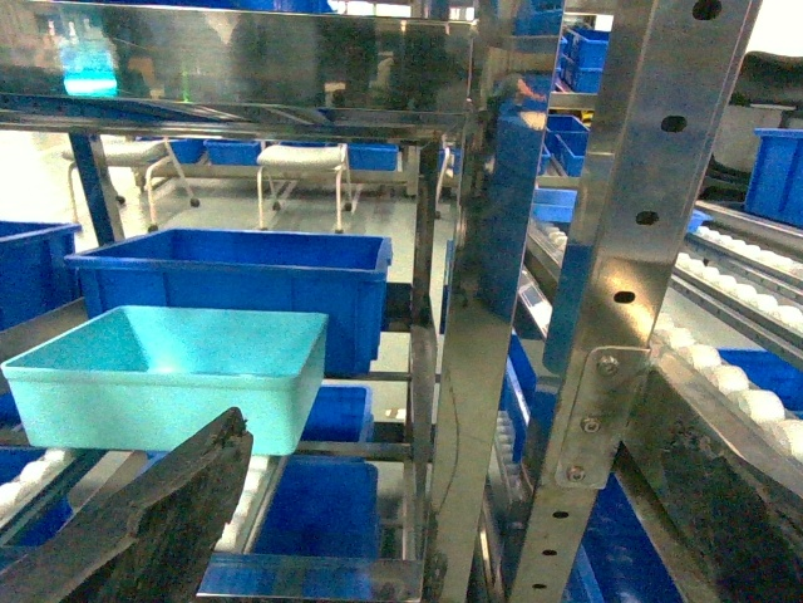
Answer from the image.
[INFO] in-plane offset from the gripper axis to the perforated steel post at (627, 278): 11.4cm to the right, 6.0cm down
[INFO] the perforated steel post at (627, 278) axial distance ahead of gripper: 18.9cm
